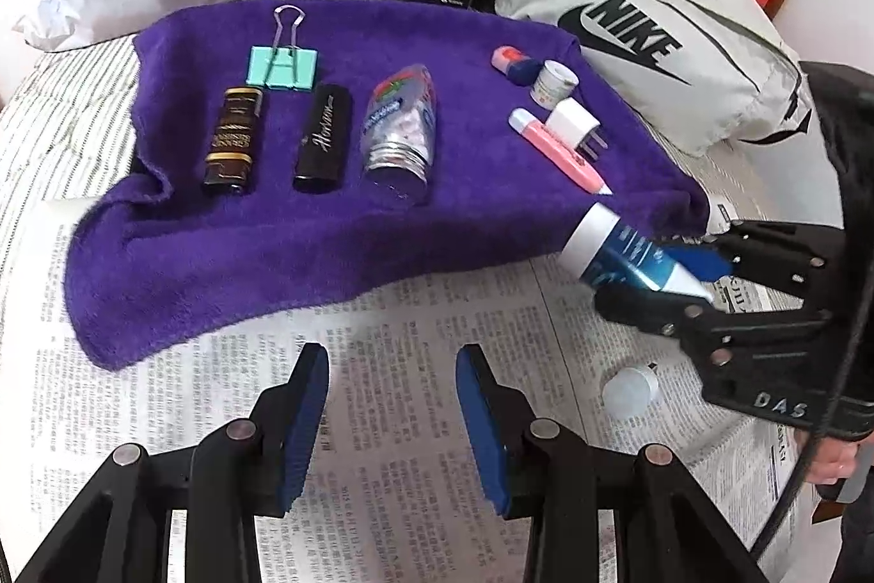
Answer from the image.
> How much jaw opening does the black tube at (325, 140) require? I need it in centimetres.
Close to 2.5 centimetres.
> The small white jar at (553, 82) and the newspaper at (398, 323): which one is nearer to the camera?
It looks like the newspaper is nearer.
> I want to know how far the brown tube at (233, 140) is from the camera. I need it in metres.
About 0.183 metres from the camera.
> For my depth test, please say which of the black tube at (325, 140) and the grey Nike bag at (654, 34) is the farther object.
It's the grey Nike bag.
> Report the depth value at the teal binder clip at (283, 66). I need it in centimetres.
Close to 21.9 centimetres.
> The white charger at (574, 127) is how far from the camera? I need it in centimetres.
It's about 23.8 centimetres away.
